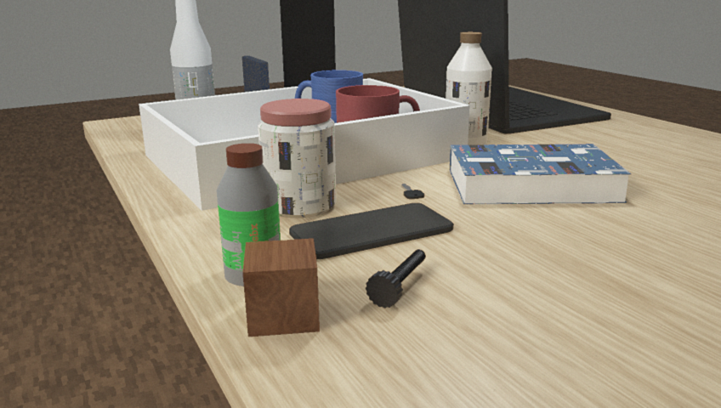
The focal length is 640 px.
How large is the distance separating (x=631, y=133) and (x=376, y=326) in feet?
2.312

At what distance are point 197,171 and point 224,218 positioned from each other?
0.612ft

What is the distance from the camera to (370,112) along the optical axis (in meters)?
0.846

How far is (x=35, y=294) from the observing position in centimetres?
197.6

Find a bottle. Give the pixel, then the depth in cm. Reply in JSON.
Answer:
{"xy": [471, 85], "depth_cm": 91.6}

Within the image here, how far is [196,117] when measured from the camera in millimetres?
941

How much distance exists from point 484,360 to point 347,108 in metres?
0.486

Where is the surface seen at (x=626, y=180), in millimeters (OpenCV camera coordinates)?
(298, -26, 718)

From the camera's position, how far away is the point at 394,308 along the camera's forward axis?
0.511m

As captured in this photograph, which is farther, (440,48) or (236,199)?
(440,48)

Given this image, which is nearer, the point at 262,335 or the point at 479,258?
the point at 262,335

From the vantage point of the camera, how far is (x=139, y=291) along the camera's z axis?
1.984 meters

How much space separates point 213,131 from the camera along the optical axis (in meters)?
0.960

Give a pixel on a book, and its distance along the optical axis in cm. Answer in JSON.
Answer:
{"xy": [536, 174], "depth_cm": 71.4}

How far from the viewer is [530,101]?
1.198 metres

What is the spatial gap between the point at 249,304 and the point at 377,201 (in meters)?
0.301

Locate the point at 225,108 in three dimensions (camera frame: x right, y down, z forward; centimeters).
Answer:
(-20.2, -14.3, 95.9)

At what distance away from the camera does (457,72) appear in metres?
0.918

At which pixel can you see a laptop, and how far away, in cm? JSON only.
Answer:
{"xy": [440, 42], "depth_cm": 112.3}

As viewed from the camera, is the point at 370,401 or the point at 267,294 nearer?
the point at 370,401

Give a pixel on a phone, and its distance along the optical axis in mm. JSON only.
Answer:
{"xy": [371, 229], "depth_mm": 642}
